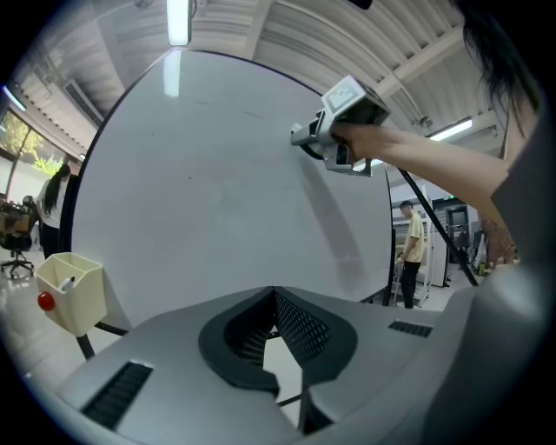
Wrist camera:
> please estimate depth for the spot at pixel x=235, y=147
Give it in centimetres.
around 26.2cm
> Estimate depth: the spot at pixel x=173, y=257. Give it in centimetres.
around 19.7cm
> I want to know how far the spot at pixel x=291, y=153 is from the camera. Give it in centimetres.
around 32.5cm
